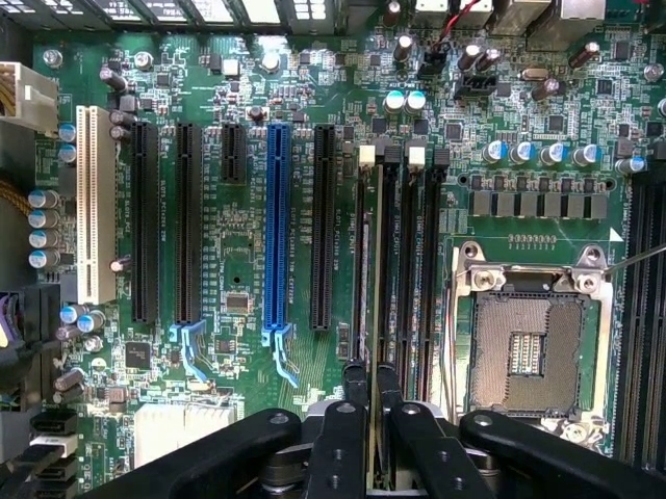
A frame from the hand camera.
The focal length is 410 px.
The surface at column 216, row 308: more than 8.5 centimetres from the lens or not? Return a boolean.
true

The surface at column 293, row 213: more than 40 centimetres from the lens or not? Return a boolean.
false

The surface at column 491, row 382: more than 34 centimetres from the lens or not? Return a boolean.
false

